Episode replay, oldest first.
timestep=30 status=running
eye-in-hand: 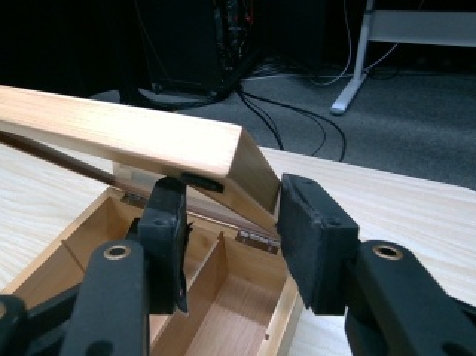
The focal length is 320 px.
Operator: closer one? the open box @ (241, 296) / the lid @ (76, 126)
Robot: the lid
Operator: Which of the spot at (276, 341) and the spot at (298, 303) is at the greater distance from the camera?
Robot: the spot at (298, 303)
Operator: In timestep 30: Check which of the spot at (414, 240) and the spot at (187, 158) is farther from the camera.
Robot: the spot at (414, 240)
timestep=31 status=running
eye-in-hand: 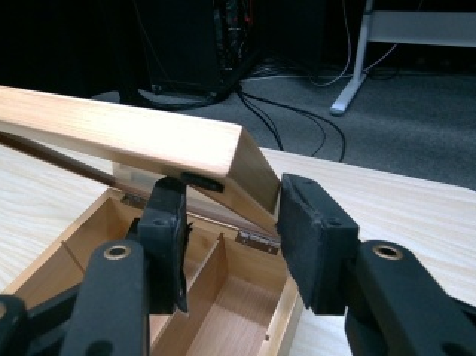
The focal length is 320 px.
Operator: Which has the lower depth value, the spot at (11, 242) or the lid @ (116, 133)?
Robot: the lid @ (116, 133)
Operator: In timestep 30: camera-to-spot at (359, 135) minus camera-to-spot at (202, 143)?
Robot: about 146.6 cm
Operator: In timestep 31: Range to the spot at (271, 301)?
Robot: about 31.9 cm
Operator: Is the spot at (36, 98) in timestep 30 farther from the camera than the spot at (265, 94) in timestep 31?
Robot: no
